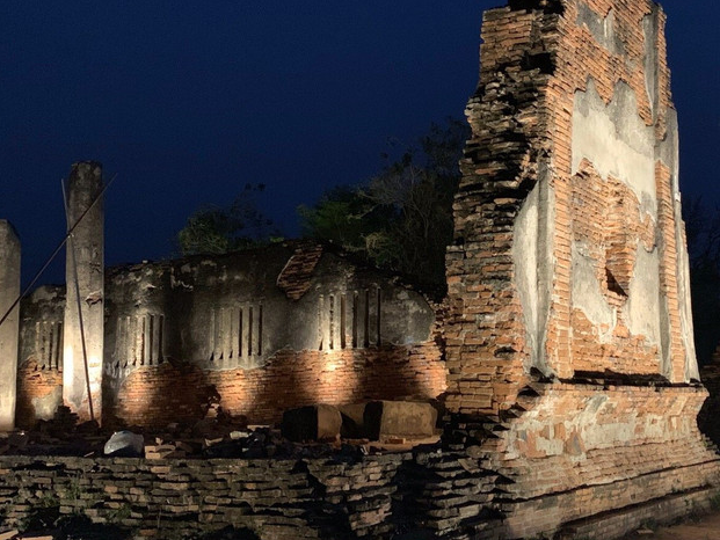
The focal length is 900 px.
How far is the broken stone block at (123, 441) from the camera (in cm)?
861.7
